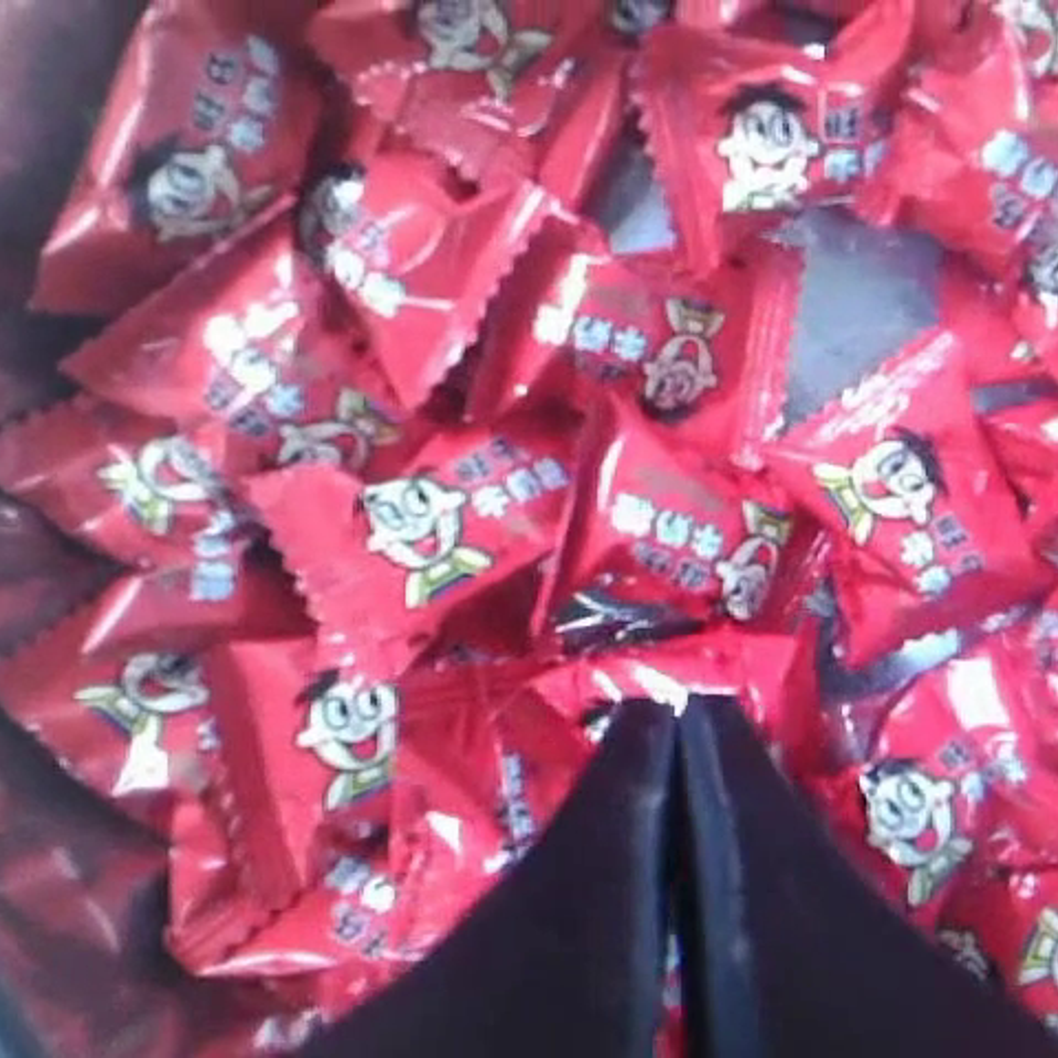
What does the cartoon-faced candy at (768,148) measure across? Measure in centimeters. Digits only.
1.3
Measure how far the cartoon-faced candy at (768,148) and the red candy at (199,144) are from each other. Measure in centimeters. Digits only.
6.3
From this vantage point, how far off is the cartoon-faced candy at (768,148)? Measure in centimeters. Digits only.
12.8
